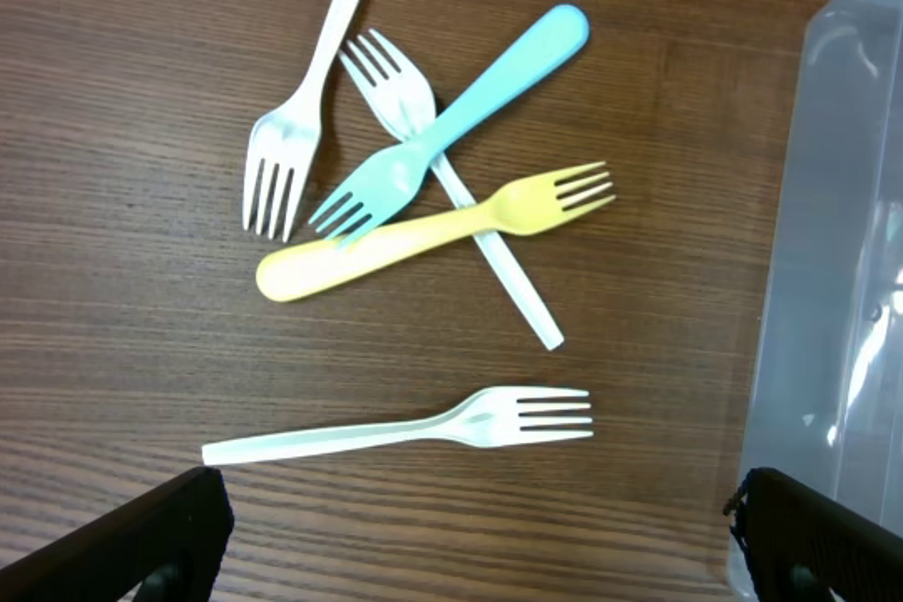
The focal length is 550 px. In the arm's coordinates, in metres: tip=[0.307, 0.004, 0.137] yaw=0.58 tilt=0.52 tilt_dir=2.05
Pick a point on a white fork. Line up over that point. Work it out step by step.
White fork: at (485, 423)
Going straight down, the gripper lands at: (466, 398)
Gap right in the picture ~ 0.009 m
Gap up in the picture ~ -0.010 m
Picture right, in the arm's axes = (cos(yaw), sin(yaw)) = (cos(0.58), sin(0.58)) = (0.836, 0.548)
Picture up, in the arm's axes = (-sin(yaw), cos(yaw)) = (-0.548, 0.836)
Move = gap right * picture right + gap up * picture up = 0.009 * (0.836, 0.548) + (-0.010) * (-0.548, 0.836) = (0.013, -0.003) m
Goal = tip + move = (0.307, 0.004) + (0.013, -0.003) = (0.320, 0.001) m
Distance to move = sqrt(0.013**2 + (-0.003)**2) = 0.013 m
Lined up to begin with (within 0.02 m)? 0.013 < 0.02, so yes
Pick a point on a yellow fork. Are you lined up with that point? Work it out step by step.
Yellow fork: at (308, 268)
Going straight down, the gripper lands at: (466, 398)
Gap right in the picture ~ -0.070 m
Gap up in the picture ~ 0.056 m
Picture right, in the arm's axes = (cos(yaw), sin(yaw)) = (cos(0.58), sin(0.58)) = (0.836, 0.548)
Picture up, in the arm's axes = (-sin(yaw), cos(yaw)) = (-0.548, 0.836)
Move = gap right * picture right + gap up * picture up = -0.070 * (0.836, 0.548) + 0.056 * (-0.548, 0.836) = (-0.089, 0.008) m
Goal = tip + move = (0.307, 0.004) + (-0.089, 0.008) = (0.218, 0.012) m
Distance to move = sqrt((-0.089)**2 + 0.008**2) = 0.089 m
Lined up (within 0.02 m)? 0.089 >= 0.02, so no
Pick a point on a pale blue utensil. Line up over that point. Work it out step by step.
Pale blue utensil: at (378, 191)
Going straight down, the gripper lands at: (466, 398)
Gap right in the picture ~ -0.039 m
Gap up in the picture ~ 0.089 m
Picture right, in the arm's axes = (cos(yaw), sin(yaw)) = (cos(0.58), sin(0.58)) = (0.836, 0.548)
Picture up, in the arm's axes = (-sin(yaw), cos(yaw)) = (-0.548, 0.836)
Move = gap right * picture right + gap up * picture up = -0.039 * (0.836, 0.548) + 0.089 * (-0.548, 0.836) = (-0.081, 0.053) m
Goal = tip + move = (0.307, 0.004) + (-0.081, 0.053) = (0.226, 0.057) m
Distance to move = sqrt((-0.081)**2 + 0.053**2) = 0.097 m
Lined up to begin with (within 0.02 m)? 0.097 >= 0.02, so no
